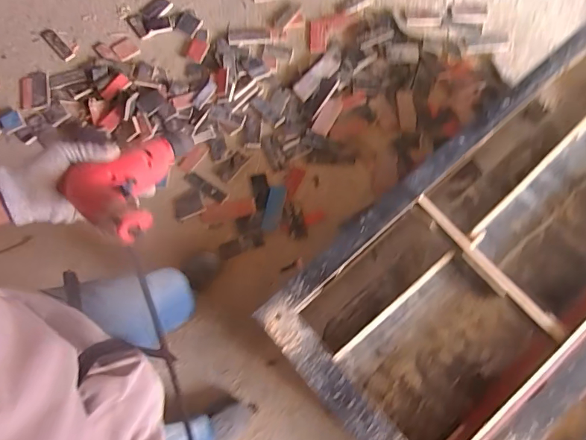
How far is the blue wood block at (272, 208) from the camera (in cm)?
161.6
